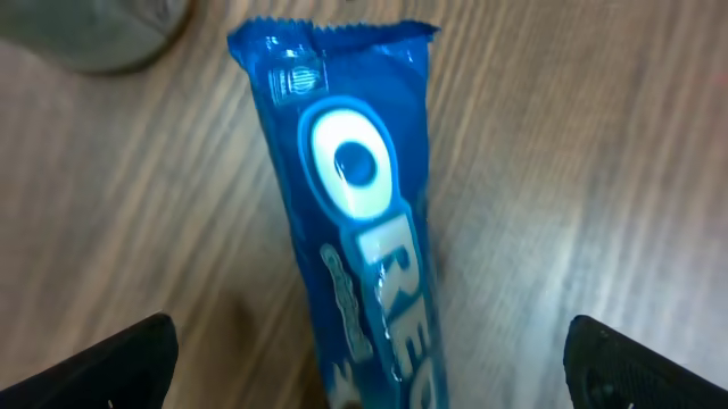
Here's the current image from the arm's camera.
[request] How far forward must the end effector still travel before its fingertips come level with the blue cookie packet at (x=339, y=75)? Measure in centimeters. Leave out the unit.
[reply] 3.2
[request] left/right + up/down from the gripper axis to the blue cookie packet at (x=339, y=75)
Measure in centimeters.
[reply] left: 0.6, then up: 6.0
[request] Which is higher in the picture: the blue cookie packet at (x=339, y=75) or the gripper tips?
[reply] the blue cookie packet at (x=339, y=75)
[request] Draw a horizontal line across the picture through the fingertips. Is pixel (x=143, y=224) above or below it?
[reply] above
